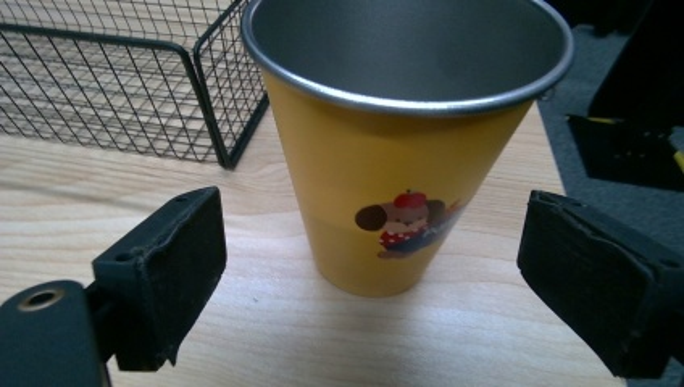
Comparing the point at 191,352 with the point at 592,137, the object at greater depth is the point at 592,137.
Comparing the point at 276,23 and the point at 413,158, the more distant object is the point at 276,23.
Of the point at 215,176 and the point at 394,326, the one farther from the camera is the point at 215,176.
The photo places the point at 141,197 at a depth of 19.5 centimeters.
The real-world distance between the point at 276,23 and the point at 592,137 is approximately 132.3 centimeters.
